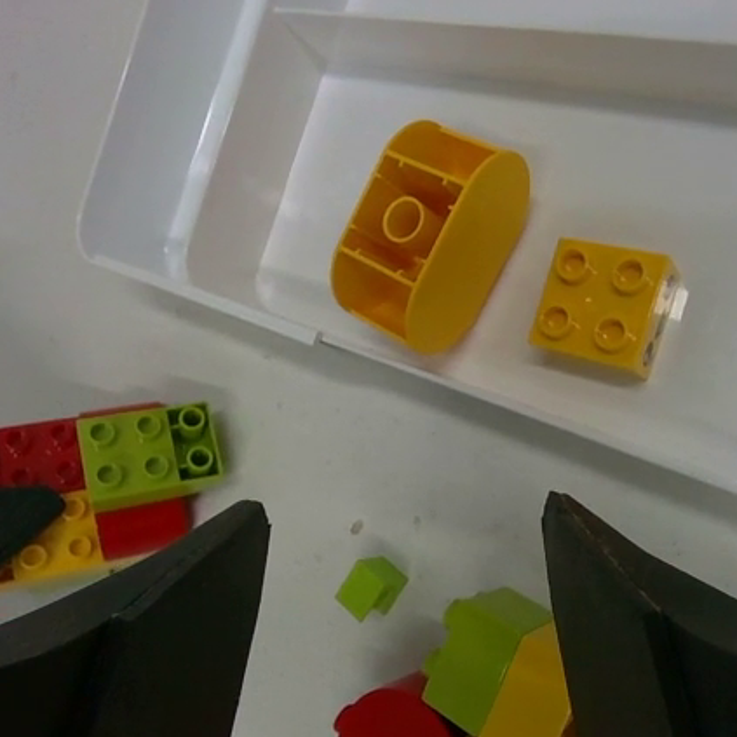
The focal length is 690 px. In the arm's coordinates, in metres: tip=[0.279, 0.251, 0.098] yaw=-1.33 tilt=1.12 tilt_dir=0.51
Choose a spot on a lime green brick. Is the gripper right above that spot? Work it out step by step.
Lime green brick: pixel (488, 622)
Spot straight below the gripper: (529, 522)
Error right in the image ≈ -0.001 m
Error up in the image ≈ -0.028 m
Image right, in the arm's axes = (cos(yaw), sin(yaw)) = (cos(-1.33), sin(-1.33)) = (0.238, -0.971)
Image up, in the arm's axes = (-sin(yaw), cos(yaw)) = (0.971, 0.238)
Move = error right * image right + error up * image up = -0.001 * (0.238, -0.971) + (-0.028) * (0.971, 0.238) = (-0.027, -0.006) m
New position = tip + move = (0.279, 0.251) + (-0.027, -0.006) = (0.252, 0.245) m
Length of the move = sqrt((-0.027)^2 + (-0.006)^2) = 0.028 m
Lined up (within 0.02 m)? 0.028 >= 0.02, so no
